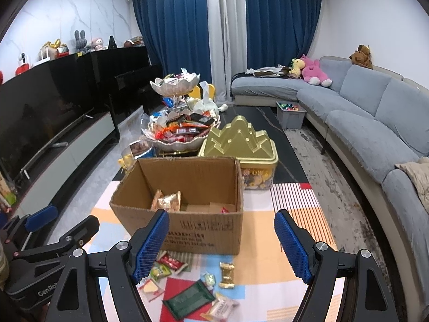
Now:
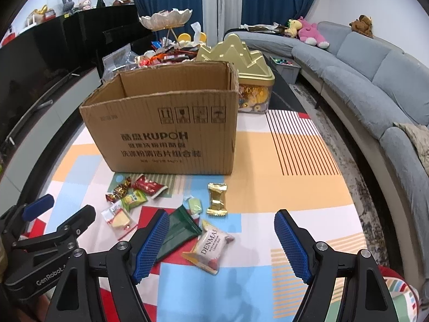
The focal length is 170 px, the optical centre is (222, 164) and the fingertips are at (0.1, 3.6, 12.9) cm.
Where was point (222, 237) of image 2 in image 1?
[230, 304]
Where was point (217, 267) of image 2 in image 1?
out of view
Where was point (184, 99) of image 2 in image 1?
[201, 217]
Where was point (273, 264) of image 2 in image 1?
[268, 320]
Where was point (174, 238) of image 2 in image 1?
[194, 303]
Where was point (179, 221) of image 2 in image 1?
[197, 291]
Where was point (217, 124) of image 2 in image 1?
[226, 231]
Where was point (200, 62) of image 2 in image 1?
[210, 155]
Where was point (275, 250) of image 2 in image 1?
[270, 311]
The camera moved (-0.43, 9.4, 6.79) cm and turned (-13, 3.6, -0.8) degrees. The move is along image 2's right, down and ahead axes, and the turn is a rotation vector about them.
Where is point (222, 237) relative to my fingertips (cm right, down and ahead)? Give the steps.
Match in image 1: (230, 304)
Lens distortion: too large to triangulate
Depth ~ 19.6 cm
Right of the camera ~ 0.0 cm
Down from the camera ~ 9.0 cm
From the fingertips = (right, down, depth) - fingertips = (0.0, 9.0, 19.6) - (0.1, 3.6, 12.9) = (-0.1, 5.4, 6.7) cm
Is that point where the fingertips would close? no
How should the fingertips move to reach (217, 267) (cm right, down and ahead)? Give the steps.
Match in image 1: out of view, so can't triangulate
Depth ~ 18.6 cm
Right of the camera ~ -0.6 cm
Down from the camera ~ 12.9 cm
From the fingertips = (right, down, depth) - fingertips = (-0.6, 12.9, 18.6) - (0.1, 3.6, 12.9) = (-0.7, 9.3, 5.7) cm
Is that point where the fingertips would close? no
